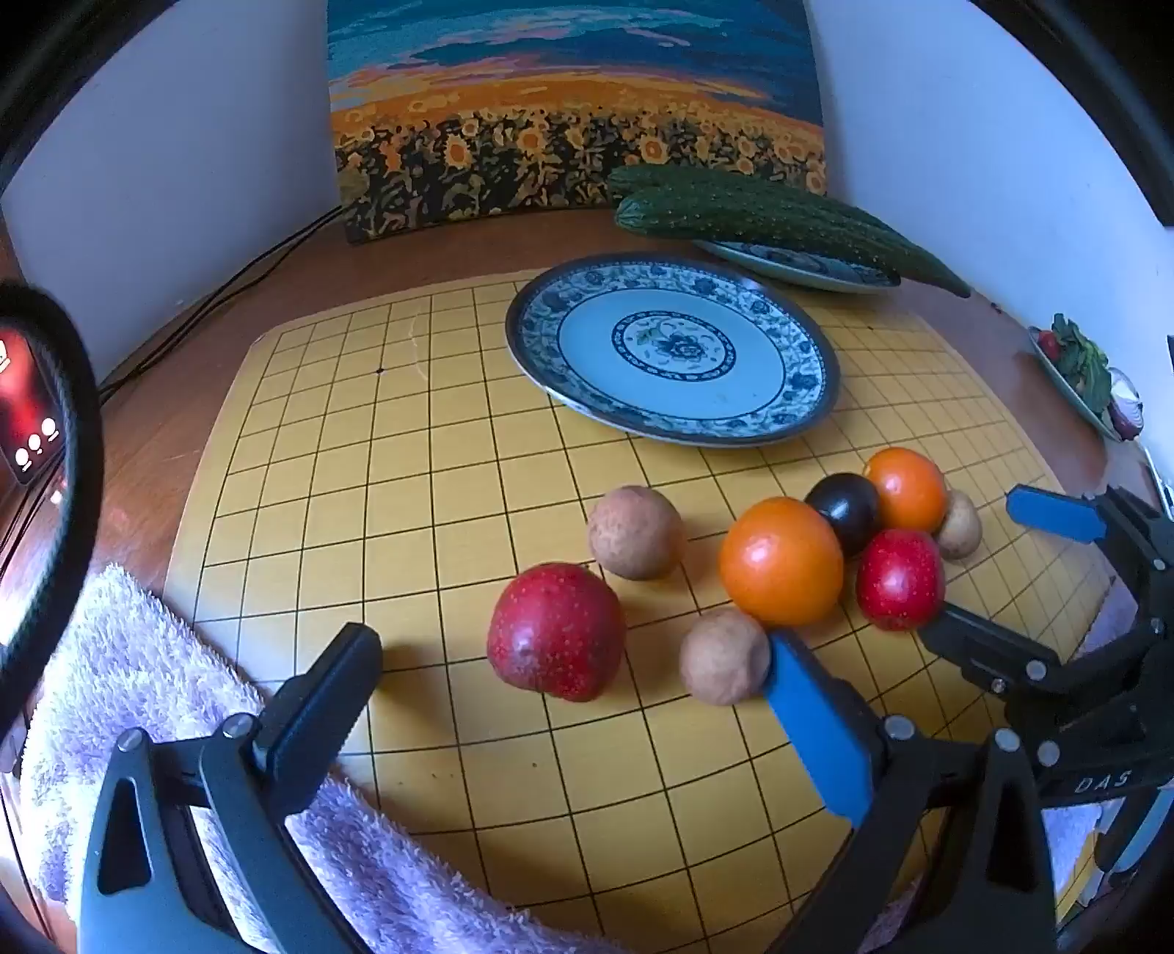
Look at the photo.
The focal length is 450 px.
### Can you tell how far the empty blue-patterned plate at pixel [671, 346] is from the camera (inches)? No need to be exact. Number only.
7

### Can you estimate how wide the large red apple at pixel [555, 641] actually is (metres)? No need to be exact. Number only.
0.03

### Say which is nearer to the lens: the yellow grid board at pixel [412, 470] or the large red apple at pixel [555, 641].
large red apple

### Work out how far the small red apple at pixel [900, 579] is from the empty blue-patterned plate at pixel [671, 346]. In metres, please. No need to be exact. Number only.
0.14

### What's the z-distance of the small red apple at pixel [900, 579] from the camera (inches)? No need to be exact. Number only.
4

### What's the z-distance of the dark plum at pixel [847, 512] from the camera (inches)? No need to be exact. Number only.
4

